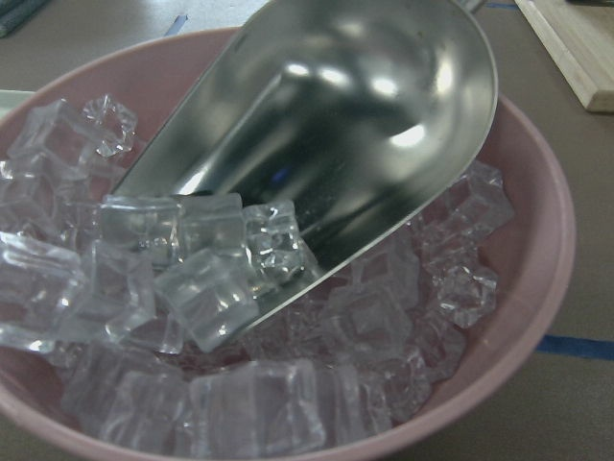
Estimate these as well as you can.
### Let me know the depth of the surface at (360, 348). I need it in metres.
roughly 0.155 metres

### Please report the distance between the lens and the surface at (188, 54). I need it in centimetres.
roughly 21.5 centimetres

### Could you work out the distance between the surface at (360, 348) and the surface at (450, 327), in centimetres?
roughly 3.5 centimetres

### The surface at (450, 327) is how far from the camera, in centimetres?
roughly 16.2 centimetres

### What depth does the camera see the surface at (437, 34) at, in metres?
roughly 0.170 metres

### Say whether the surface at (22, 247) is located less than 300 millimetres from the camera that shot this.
yes

